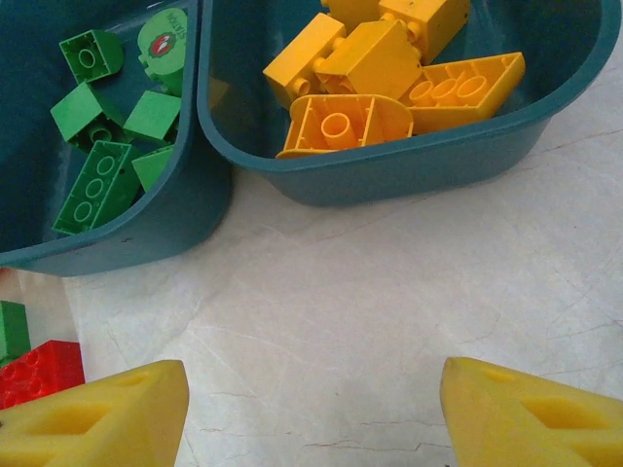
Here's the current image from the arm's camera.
Question: Suppose a caption reads 'the green lego @ 93,53 appears on the right side of the yellow brick @ 290,77'. Is the caption in error?
Answer: yes

Question: If this photo were printed as a transparency, would the green brick @ 16,345 appear on the left or right when viewed face-up?
Answer: left

Question: After the green lego @ 93,53 and the yellow brick @ 290,77 trade places, the yellow brick @ 290,77 ends up on which side of where it started in the image, left or right?
Answer: left

Question: One statement says the green brick @ 16,345 is right of the image centre; another says it is left. Which should be accepted, the second or the first?
Answer: the second

